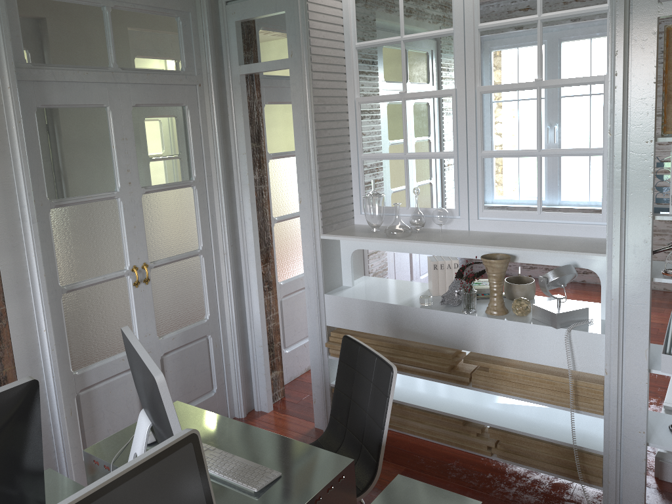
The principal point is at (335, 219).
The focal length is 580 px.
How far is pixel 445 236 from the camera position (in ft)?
9.81

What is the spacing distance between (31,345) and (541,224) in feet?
8.05

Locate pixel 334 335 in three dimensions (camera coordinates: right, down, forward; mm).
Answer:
(-9, 672, 3361)

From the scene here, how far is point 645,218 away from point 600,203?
1.42 feet

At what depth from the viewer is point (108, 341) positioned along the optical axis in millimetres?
2983

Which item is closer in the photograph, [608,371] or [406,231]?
[608,371]

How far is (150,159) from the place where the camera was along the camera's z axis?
315cm

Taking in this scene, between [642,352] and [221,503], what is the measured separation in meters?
1.77

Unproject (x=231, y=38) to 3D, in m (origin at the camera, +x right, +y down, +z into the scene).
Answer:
(-0.61, -1.06, 3.40)

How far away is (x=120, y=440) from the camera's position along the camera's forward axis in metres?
2.10

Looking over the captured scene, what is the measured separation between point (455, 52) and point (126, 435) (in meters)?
2.33

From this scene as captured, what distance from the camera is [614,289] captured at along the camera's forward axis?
2.41 meters

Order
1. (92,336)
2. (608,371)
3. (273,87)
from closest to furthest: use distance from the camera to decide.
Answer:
1. (608,371)
2. (92,336)
3. (273,87)

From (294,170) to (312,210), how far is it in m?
0.97

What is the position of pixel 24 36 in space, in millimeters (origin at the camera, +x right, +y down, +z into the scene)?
(-1379, -811, 2572)

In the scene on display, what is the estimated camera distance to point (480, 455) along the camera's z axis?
293 centimetres

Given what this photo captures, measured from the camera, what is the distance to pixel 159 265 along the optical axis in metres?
3.22

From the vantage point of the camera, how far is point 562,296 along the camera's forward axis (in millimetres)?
2658

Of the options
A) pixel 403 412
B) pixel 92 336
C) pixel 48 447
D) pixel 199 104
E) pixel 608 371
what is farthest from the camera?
pixel 199 104

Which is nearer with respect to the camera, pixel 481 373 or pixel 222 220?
pixel 481 373

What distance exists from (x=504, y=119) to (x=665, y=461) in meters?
1.84

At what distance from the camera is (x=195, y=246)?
3.43 meters

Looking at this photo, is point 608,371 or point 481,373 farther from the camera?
point 481,373
